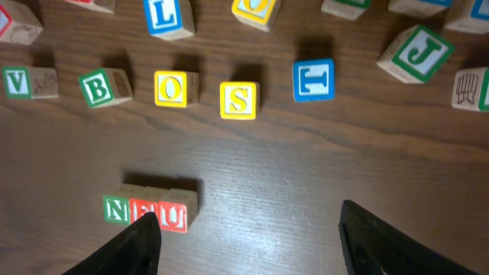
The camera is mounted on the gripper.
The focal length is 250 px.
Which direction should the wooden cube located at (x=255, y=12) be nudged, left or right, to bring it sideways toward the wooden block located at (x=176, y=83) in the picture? left
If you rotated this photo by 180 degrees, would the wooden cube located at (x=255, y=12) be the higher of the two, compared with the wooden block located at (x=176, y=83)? no
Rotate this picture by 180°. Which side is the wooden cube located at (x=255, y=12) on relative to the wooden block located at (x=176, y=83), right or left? left
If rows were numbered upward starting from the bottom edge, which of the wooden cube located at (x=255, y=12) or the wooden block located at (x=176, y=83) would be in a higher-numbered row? the wooden cube
